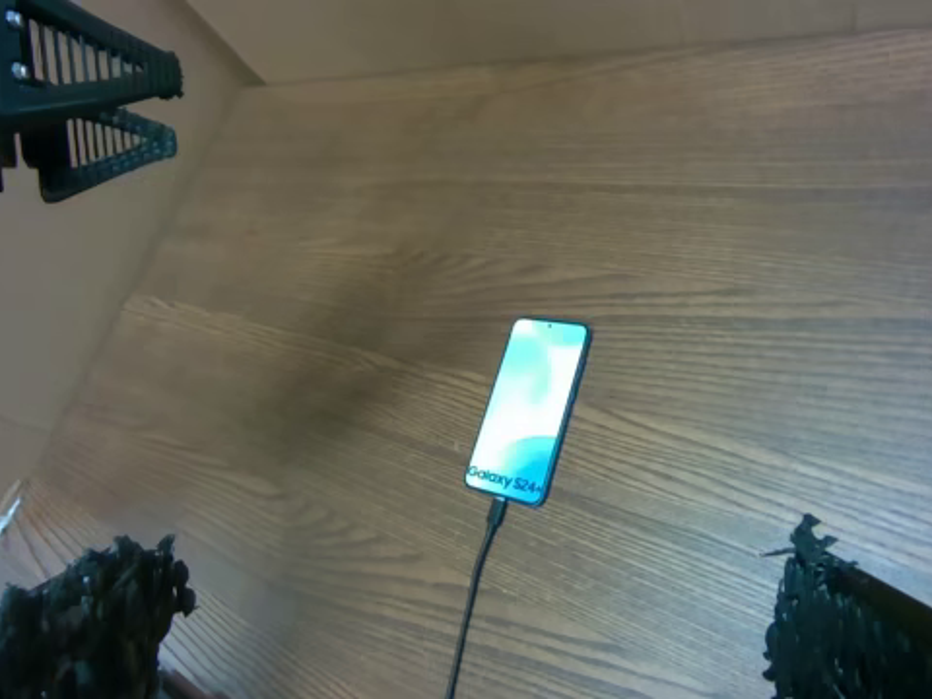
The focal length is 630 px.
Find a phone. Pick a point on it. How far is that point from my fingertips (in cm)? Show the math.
Where the fingertips would meet: at (478, 578), depth ≈ 9.5 cm
Phone: at (513, 459), depth ≈ 52.5 cm
Ahead = object depth - fingertip depth = 52.5 - 9.5 = 43.0 cm
Right of the fingertips ≈ 2.8 cm
Down from the fingertips ≈ 5.9 cm
Distance = √(ahead² + right² + down²) = √(43.0² + 2.8² + 5.9²) = 43.5 cm
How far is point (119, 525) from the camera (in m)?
0.74
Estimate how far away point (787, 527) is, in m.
0.42
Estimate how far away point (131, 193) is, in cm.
91.4
